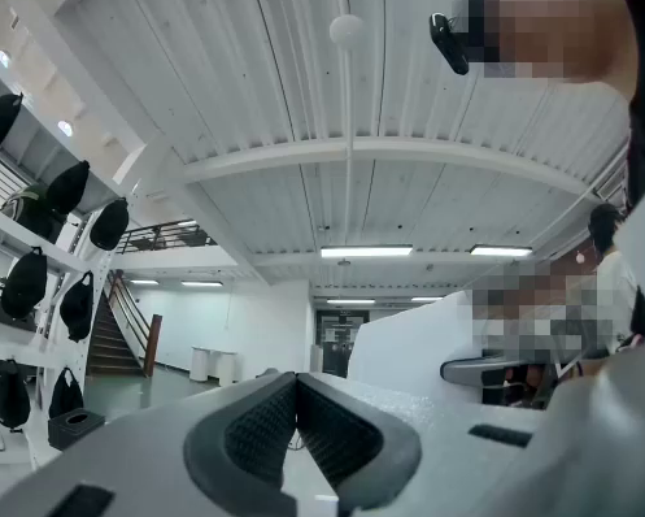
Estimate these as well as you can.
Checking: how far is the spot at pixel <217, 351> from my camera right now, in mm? ~3390 millimetres.
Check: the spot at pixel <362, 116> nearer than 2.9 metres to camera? Yes.
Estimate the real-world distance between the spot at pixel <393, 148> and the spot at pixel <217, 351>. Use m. ~4.357 metres.
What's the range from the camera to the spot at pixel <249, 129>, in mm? ~1463 millimetres.
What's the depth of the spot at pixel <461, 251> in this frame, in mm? ~3331 millimetres.
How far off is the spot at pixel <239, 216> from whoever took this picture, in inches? ~99.4 inches.
